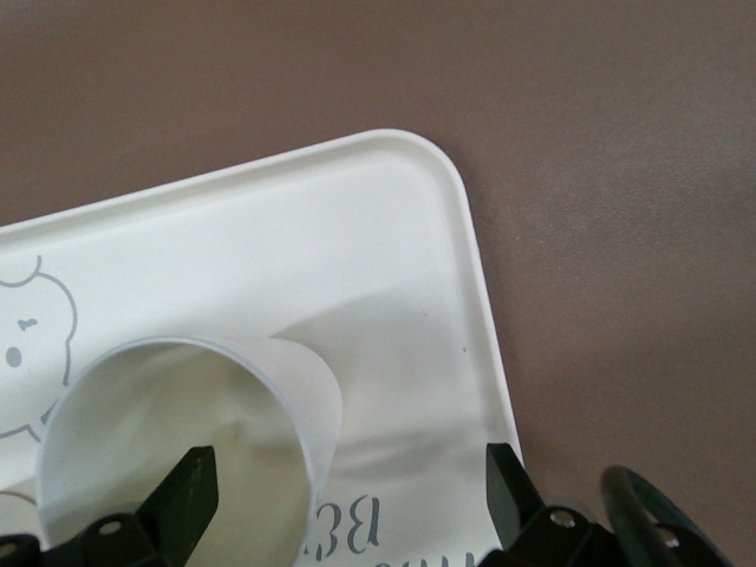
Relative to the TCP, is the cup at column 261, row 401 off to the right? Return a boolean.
false

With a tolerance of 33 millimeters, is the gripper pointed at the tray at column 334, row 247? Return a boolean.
false

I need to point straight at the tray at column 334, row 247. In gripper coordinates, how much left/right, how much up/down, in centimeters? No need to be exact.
Move 1 centimeter to the left and 7 centimeters up.

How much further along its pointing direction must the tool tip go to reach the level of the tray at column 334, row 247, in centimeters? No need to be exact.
Around 4 centimeters to go.

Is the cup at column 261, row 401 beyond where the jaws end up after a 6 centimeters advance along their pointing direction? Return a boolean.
false

